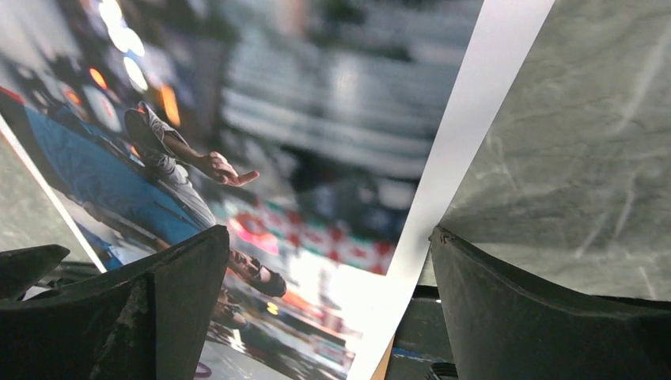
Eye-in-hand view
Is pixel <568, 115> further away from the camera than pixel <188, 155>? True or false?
false
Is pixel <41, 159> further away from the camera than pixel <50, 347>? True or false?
true
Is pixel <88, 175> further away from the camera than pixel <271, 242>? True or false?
true
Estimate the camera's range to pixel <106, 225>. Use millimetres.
273
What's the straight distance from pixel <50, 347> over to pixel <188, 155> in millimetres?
123
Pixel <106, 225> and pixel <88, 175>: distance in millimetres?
59
